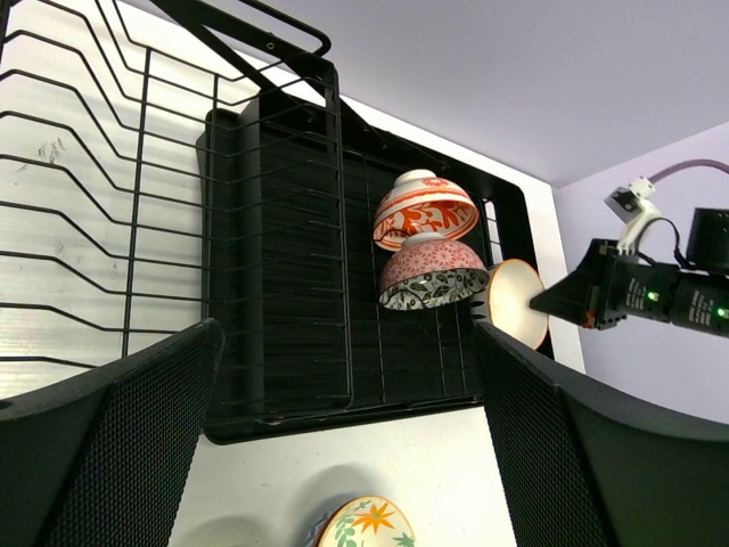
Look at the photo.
The forward distance from the fingertips along the approach axis to the red-orange patterned bowl @ <403, 207> is ten inches.
To be level with the pink-red patterned bowl @ <428, 285>, the gripper must still advance nine inches.
To line up with the red-orange patterned bowl @ <403, 207>, the gripper must shift right.
